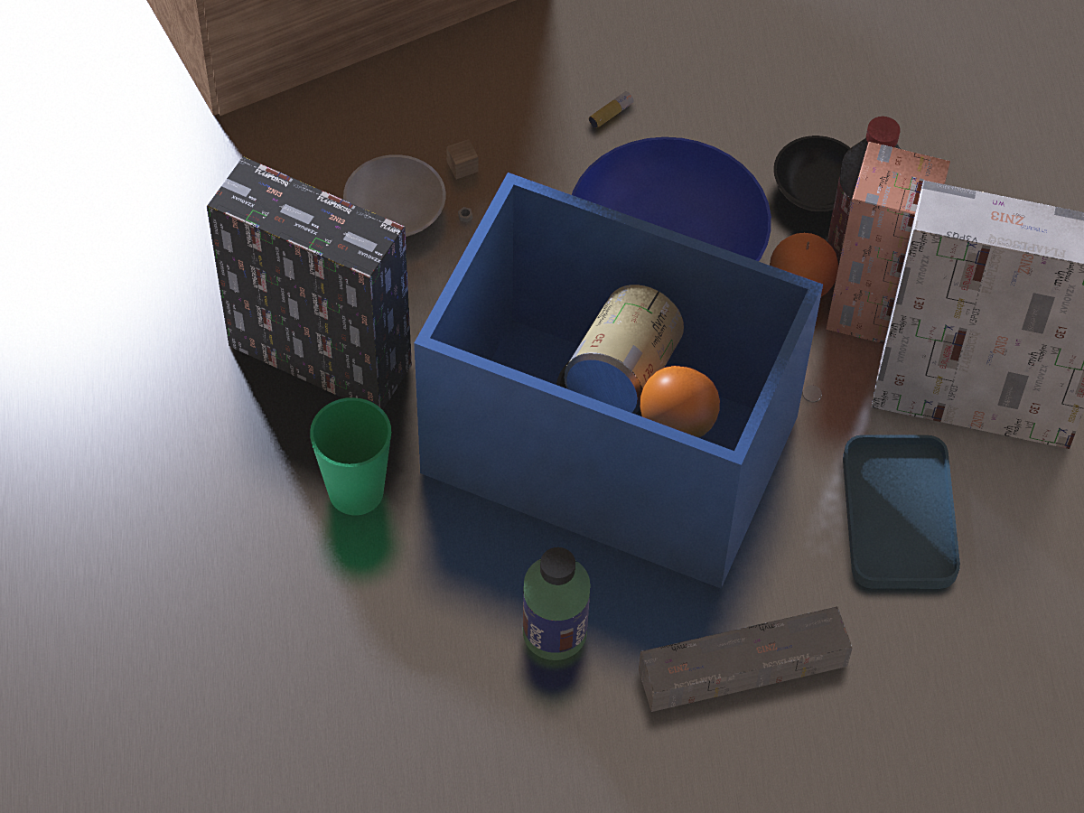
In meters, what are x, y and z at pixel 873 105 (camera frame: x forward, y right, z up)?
(2.596, 0.340, 0.309)

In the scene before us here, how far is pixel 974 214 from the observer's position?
2.169 metres

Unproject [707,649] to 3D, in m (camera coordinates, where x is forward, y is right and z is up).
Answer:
(2.220, 0.145, -0.213)

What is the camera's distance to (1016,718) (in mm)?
2233

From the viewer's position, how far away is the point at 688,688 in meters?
2.208

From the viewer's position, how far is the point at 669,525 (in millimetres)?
2241

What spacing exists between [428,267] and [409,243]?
3.5 centimetres

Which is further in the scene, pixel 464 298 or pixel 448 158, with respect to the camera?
pixel 448 158

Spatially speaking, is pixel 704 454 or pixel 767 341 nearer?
pixel 704 454

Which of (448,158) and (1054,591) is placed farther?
(448,158)

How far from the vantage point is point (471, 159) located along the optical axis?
252.0 cm

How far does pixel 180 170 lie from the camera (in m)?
2.537

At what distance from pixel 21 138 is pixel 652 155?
63.7 cm

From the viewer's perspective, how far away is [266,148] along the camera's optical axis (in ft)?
8.377

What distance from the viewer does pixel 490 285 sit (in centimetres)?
230.9

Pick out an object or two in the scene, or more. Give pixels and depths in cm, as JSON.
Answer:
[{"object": "box", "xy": [312, 283], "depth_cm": 225.3}, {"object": "coin", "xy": [812, 394], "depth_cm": 240.6}]

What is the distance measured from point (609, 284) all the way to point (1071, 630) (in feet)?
1.713

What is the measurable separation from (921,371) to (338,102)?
0.673 metres
